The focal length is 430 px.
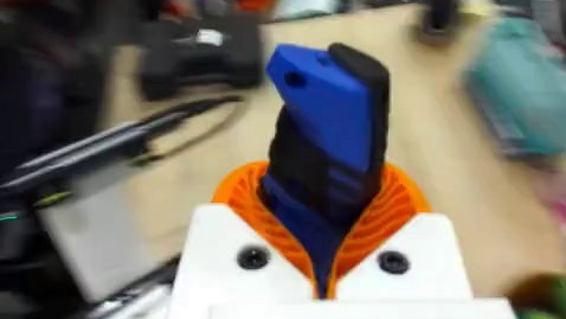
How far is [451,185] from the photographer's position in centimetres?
62.5

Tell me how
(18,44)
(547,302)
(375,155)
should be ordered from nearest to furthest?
(375,155) → (547,302) → (18,44)

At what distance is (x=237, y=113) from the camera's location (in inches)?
28.92

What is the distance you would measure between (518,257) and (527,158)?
0.168 m

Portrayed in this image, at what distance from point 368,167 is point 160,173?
559mm

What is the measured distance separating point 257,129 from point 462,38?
444mm

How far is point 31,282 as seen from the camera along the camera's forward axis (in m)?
0.353

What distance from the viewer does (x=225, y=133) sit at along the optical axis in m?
0.712

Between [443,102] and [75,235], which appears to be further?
[443,102]

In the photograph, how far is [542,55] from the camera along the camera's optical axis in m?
0.591

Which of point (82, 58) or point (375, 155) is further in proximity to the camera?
point (82, 58)

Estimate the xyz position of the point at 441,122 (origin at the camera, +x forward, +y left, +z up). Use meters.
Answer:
(0.693, -0.259, 0.060)

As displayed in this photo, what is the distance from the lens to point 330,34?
2.782ft

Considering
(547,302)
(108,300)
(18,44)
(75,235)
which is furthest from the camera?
(18,44)

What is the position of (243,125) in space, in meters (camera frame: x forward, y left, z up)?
(0.719, 0.065, 0.057)

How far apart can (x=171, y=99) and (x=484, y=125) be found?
53.2 centimetres

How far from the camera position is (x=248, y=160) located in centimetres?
67.4

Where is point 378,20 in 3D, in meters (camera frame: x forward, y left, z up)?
(0.865, -0.196, 0.285)

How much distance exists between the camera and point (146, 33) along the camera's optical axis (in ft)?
2.592

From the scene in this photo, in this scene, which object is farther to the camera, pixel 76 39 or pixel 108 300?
pixel 76 39

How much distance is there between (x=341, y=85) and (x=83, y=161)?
0.229 m

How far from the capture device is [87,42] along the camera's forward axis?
97.6cm

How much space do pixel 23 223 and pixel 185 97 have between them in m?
0.453
